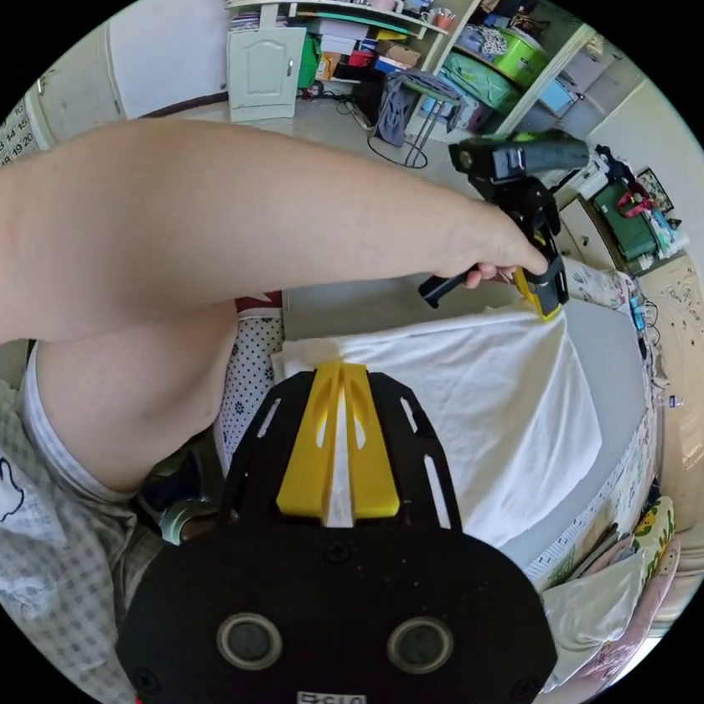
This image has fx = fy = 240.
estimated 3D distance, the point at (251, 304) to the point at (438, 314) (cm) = 24.4
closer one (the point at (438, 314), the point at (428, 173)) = point at (438, 314)
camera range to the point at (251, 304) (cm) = 27.7
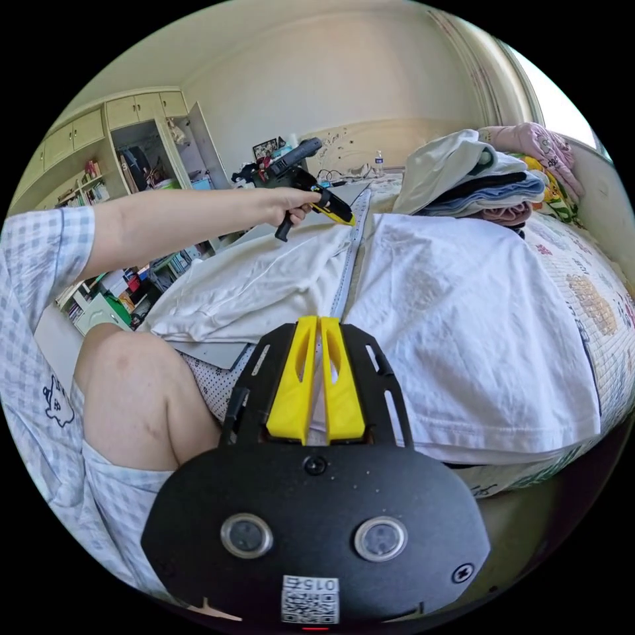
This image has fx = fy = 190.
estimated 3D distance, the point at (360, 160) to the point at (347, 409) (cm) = 261.8
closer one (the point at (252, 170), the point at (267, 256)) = point at (267, 256)
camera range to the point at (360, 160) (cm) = 169.6
